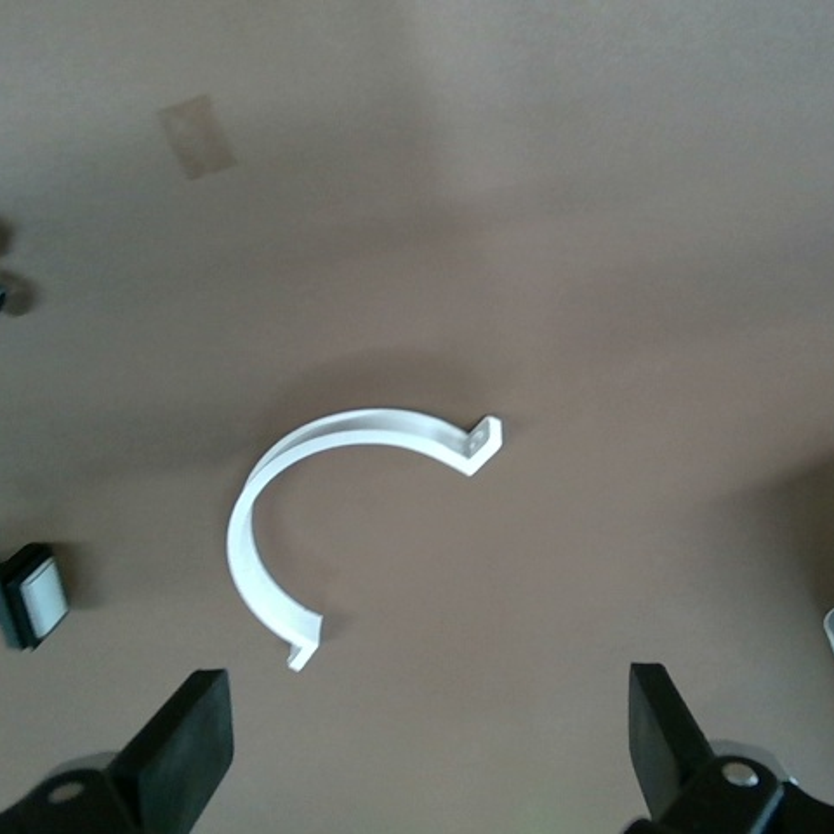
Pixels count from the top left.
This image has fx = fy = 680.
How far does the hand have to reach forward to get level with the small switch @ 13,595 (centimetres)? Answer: About 18.5 centimetres along the axis.
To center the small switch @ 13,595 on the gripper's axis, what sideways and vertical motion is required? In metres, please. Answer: Move the gripper 0.235 metres left and 0.044 metres down.
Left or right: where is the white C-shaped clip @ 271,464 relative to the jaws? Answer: Pretty sure it's left.
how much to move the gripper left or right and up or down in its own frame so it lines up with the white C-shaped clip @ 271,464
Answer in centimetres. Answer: Go 9.5 centimetres left and 2.5 centimetres up.
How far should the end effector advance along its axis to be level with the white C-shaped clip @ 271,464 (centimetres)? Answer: 18.6 centimetres in the pointing direction.
